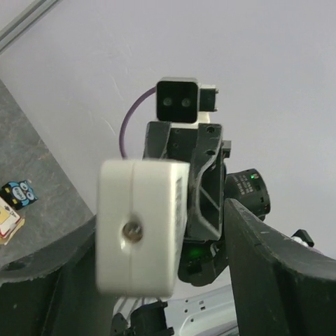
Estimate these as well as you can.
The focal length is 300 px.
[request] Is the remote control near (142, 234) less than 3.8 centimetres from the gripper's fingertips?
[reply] No.
